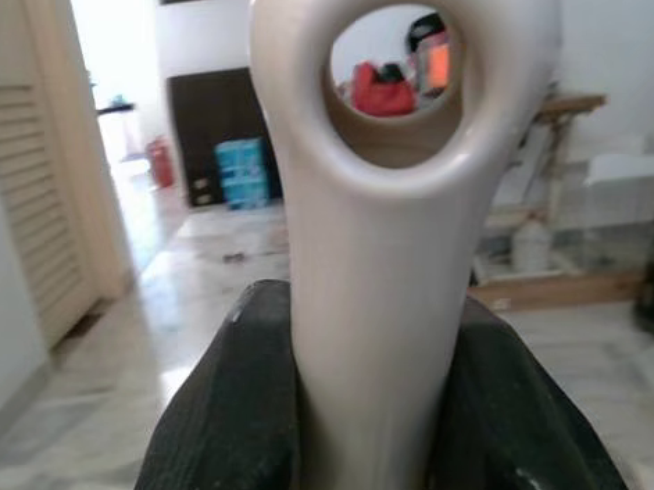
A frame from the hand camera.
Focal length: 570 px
Along the viewing direction, how far away is the spot at pixel (336, 443)?
[A] 5 in
[B] 3 in
=> [B] 3 in
Depth reading at the spot at pixel (445, 382)?
[A] 3 in
[B] 18 in
[C] 5 in
[D] 10 in
=> [A] 3 in
what depth is the spot at pixel (288, 335) at
[A] 3 in
[B] 2 in
=> [A] 3 in
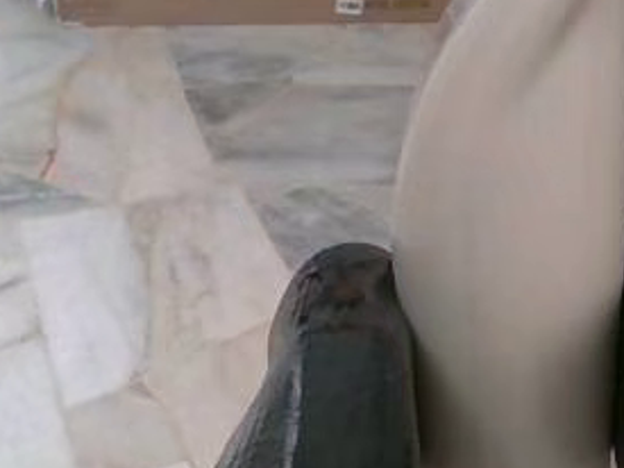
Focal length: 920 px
Along the viewing direction, how far away is the spot at pixel (566, 153)?
[A] 5 in
[B] 3 in
[C] 2 in
=> [B] 3 in
Depth reading at the spot at pixel (103, 380)?
[A] 69 in
[B] 25 in
[C] 41 in
=> [C] 41 in
what depth is the spot at pixel (436, 341) at
[A] 19 in
[B] 6 in
[C] 3 in
[D] 10 in
=> [C] 3 in
